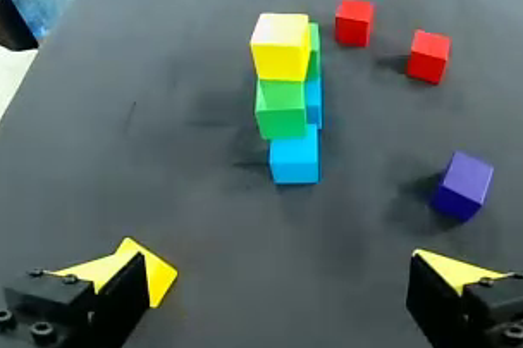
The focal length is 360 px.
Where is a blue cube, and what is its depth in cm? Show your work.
Position in the image: (291, 157)
Edge pixels: (269, 154), (319, 154)
Span in pixels = 319 − 269 = 50 px
Real span ≈ 3.2 cm
Distance = focal length × real span / span in pixels = 360 × 3.2 / 50 = 23.0 cm
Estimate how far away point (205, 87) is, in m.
0.314
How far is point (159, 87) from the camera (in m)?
0.322
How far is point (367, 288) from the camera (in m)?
0.201
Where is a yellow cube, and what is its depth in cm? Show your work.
Position in the image: (281, 37)
Edge pixels: (279, 14), (279, 80)
Span in pixels = 80 − 14 = 66 px
Real span ≈ 4.1 cm
Distance = focal length × real span / span in pixels = 360 × 4.1 / 66 = 22.4 cm
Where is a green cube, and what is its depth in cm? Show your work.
Position in the image: (281, 99)
Edge pixels: (280, 81), (280, 136)
Span in pixels = 136 − 81 = 55 px
Real span ≈ 3.5 cm
Distance = focal length × real span / span in pixels = 360 × 3.5 / 55 = 22.9 cm
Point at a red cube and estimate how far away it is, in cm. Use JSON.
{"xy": [429, 54], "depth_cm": 27.0}
